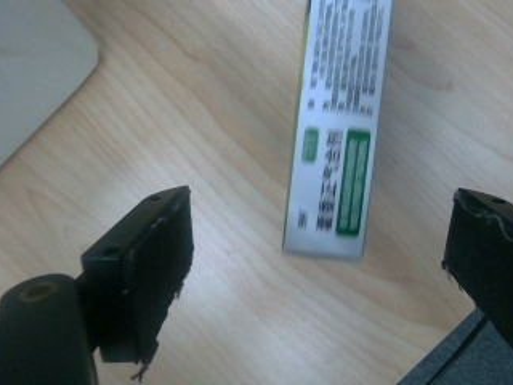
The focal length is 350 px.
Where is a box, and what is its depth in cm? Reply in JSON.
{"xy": [348, 23], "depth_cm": 11.5}
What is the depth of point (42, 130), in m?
0.210
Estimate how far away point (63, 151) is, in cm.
21.0
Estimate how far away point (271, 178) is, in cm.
21.1
